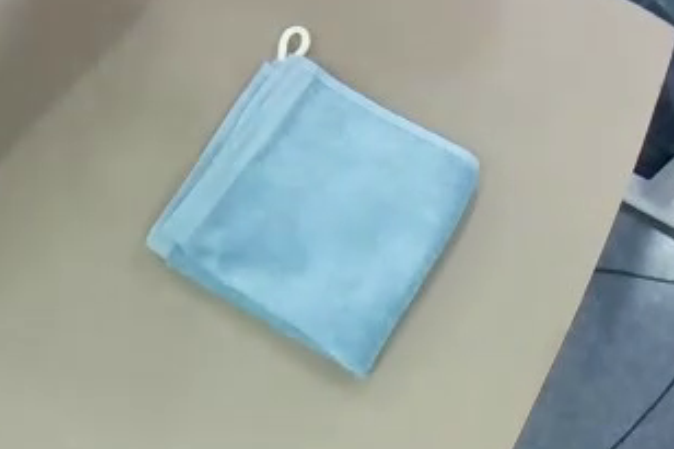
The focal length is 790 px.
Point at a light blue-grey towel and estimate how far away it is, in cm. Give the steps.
Location: (318, 209)
Opposite edges: (208, 143), (426, 274)
Size in the image = √((426 - 208)² + (274 - 143)²) = 254 px
Actual size ≈ 18.1 cm
Distance from the camera = focal length · actual size / size in the image = 790 · 18.1 / 254 = 56.3 cm
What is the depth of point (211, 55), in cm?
58.5
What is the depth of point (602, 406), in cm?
135.5
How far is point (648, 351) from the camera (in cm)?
135.6
